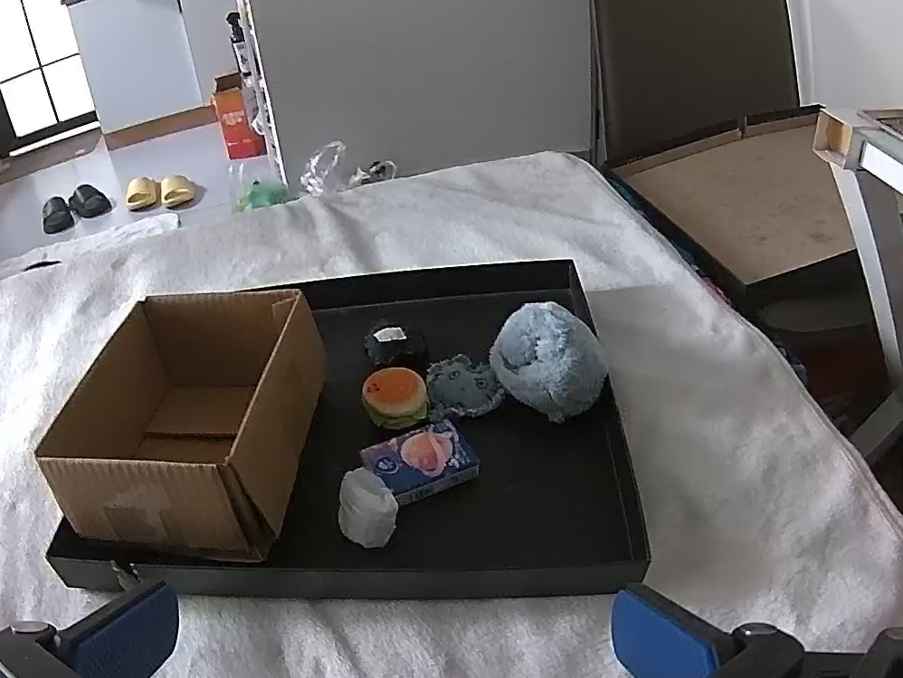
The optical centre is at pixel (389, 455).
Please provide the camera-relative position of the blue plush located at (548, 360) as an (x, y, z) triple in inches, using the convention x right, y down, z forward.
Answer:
(4.5, -1.8, 19.2)
